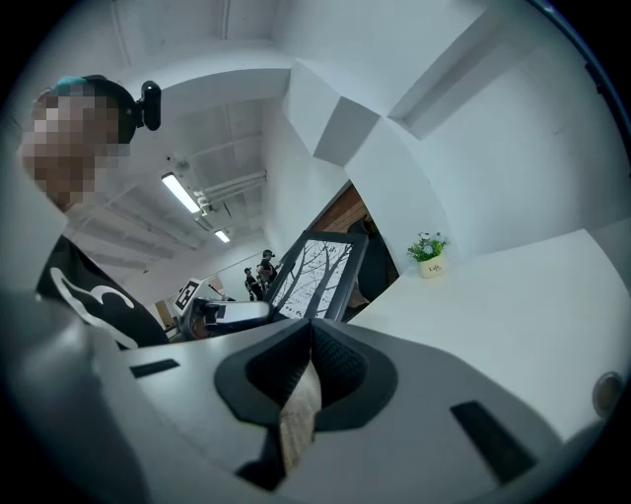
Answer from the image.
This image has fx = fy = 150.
Tell me the distance between point (308, 157) and point (250, 140).
(1) 35.6 cm (2) 143.4 cm (3) 71.5 cm (4) 17.8 cm
2

Is point (321, 253) more remote from the camera than point (250, 140)?
(1) No (2) Yes
1

Guess how far point (438, 235) is from the lens.
(1) 89.2 cm (2) 166.6 cm (3) 311.1 cm (4) 47.8 cm
4

ok so point (298, 265) and point (308, 157), which one is further away from the camera in this shot
(1) point (308, 157) (2) point (298, 265)
1

how far is it point (438, 235) to point (282, 242)
(1) 342.1 cm (2) 522.2 cm
1

